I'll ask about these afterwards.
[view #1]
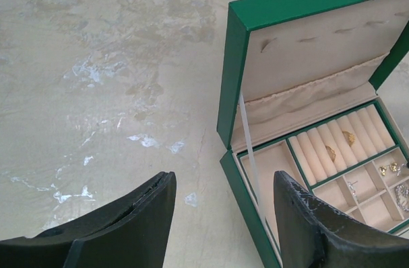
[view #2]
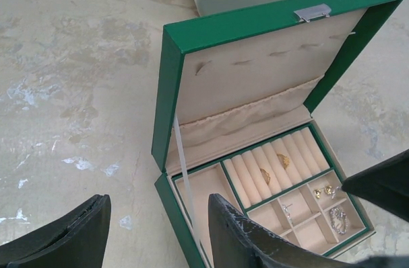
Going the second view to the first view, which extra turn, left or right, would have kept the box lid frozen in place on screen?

right

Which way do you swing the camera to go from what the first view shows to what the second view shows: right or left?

right

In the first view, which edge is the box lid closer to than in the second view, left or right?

right

